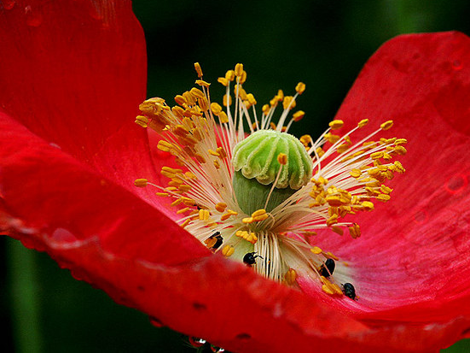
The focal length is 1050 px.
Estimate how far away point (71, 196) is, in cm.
10.3
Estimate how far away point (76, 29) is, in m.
0.133
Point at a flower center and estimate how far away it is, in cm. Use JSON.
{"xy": [268, 179], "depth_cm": 13.1}
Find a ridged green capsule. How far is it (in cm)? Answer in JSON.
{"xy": [268, 168], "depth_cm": 13.0}
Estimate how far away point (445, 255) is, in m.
0.137
